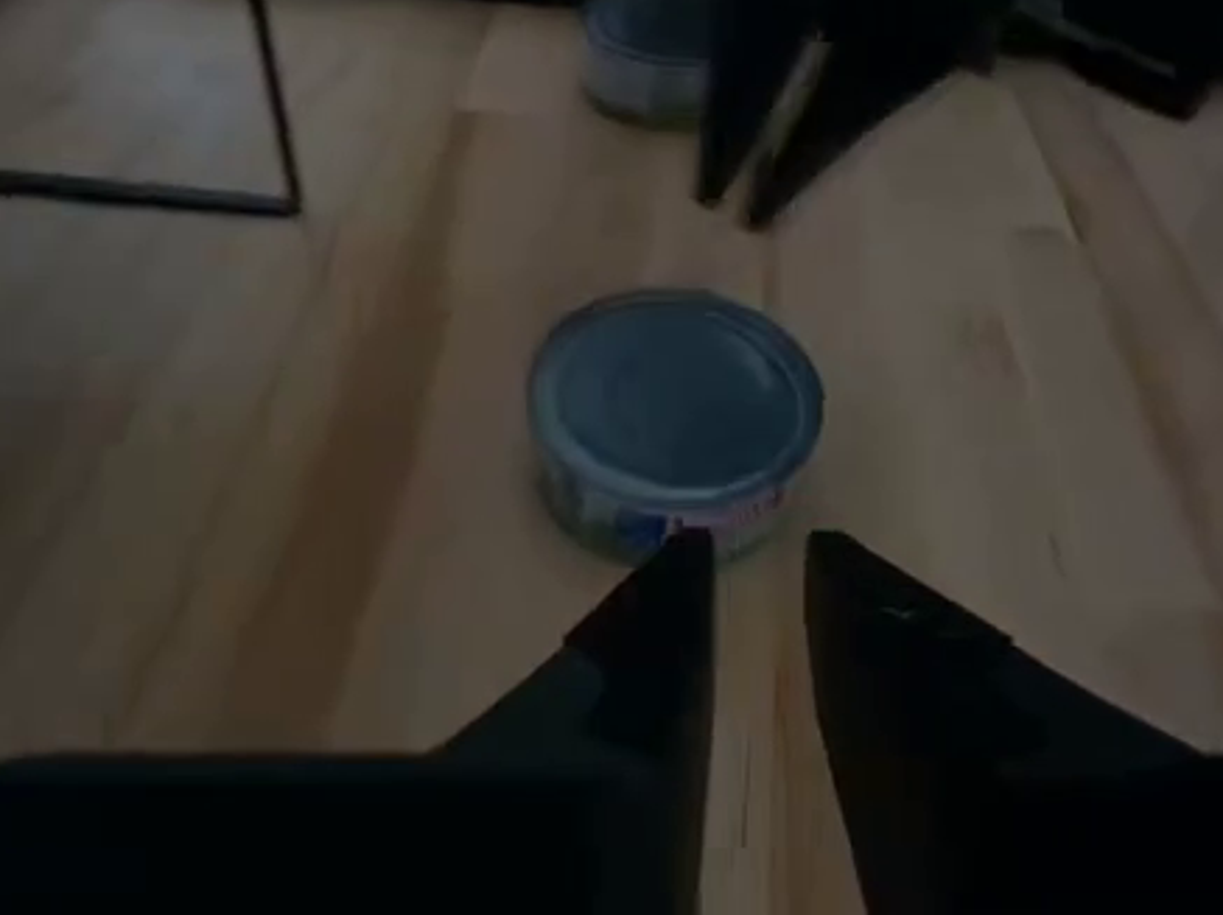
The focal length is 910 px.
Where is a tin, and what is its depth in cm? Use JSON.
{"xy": [678, 418], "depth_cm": 24.8}
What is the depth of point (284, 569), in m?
0.25
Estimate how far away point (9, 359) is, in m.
0.29
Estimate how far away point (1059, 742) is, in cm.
6.0
